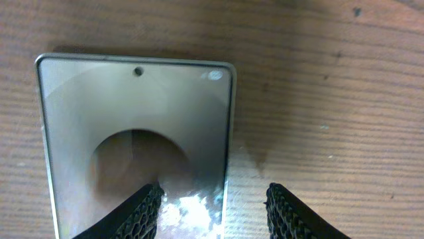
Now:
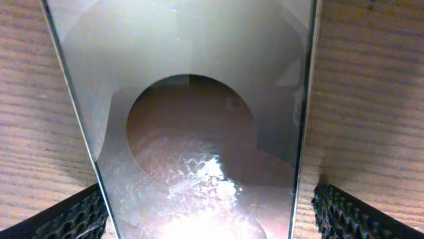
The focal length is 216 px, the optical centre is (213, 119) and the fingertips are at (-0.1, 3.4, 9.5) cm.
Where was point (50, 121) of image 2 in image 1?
[26, 185]
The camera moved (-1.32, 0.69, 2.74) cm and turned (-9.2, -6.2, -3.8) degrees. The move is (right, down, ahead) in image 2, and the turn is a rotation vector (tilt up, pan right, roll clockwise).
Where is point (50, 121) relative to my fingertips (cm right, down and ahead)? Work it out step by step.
In image 1: (26, 185)
Lens distortion: small, but the parallax is too slight for a reliable depth
Depth ≈ 8.2 cm
Right of the camera = (x − centre x) × depth ÷ focal length = (50 − 213) × 8.2 ÷ 216 = -6.2 cm
Down from the camera = (y − centre y) × depth ÷ focal length = (121 − 119) × 8.2 ÷ 216 = 0.1 cm
Offset = (right, down, depth) − fingertips = (-6.2, 0.1, 8.2) − (-0.1, 3.4, 9.5) = (-6.1, -3.3, -1.3) cm
Between the fingers? no
